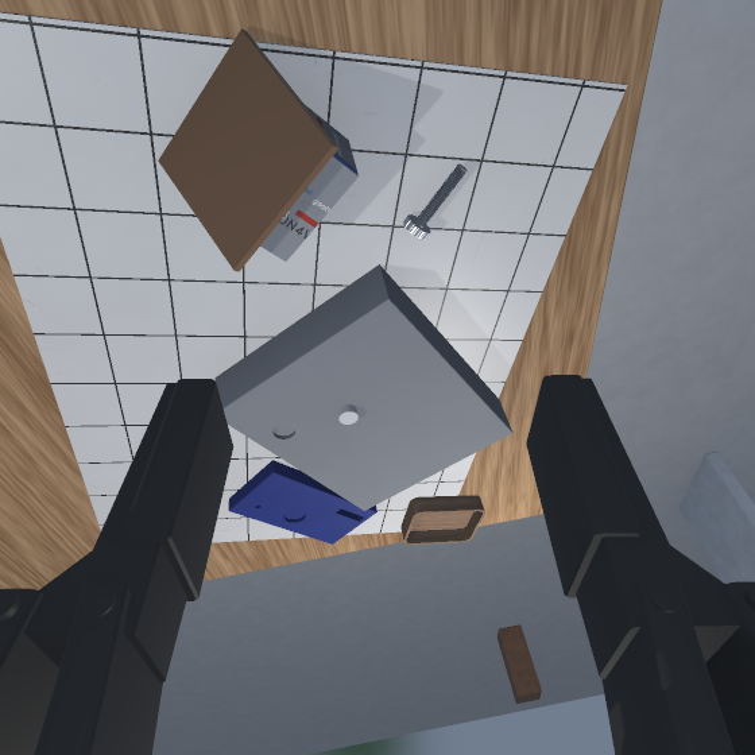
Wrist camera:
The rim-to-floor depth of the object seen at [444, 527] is 16 millimeters.
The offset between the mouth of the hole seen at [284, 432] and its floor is 4 millimeters.
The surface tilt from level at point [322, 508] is 0 degrees.
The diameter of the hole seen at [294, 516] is 23 millimeters.
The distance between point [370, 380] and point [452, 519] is 305 millimeters.
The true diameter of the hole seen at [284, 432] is 18 millimeters.
